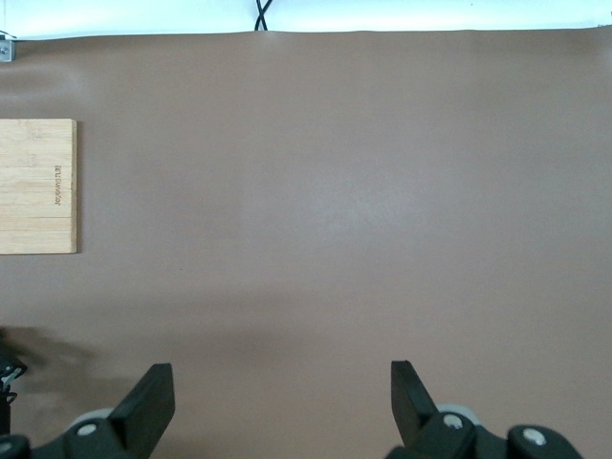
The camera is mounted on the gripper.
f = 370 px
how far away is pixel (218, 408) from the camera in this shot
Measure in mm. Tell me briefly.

656 mm or so.

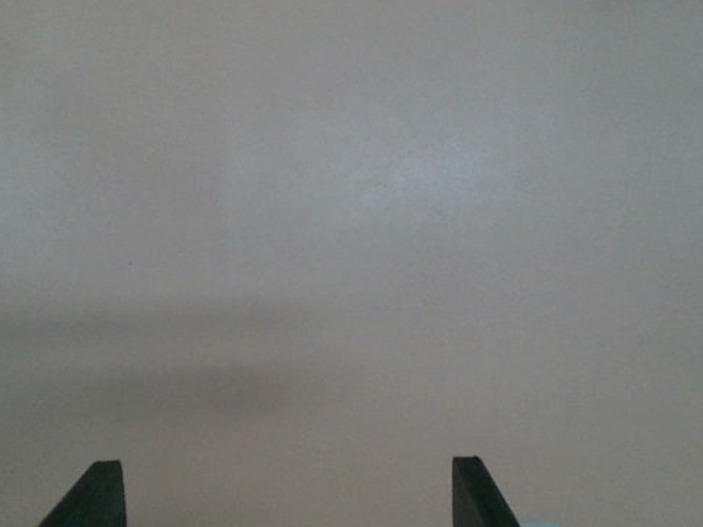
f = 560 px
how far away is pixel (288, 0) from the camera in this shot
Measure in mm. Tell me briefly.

625 mm or so.

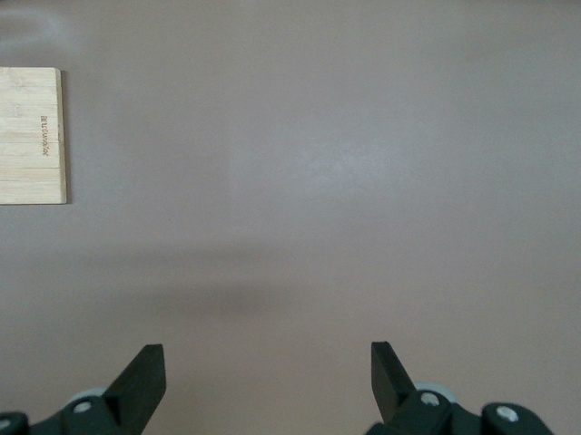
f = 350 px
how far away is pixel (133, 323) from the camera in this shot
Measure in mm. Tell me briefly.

654 mm or so.

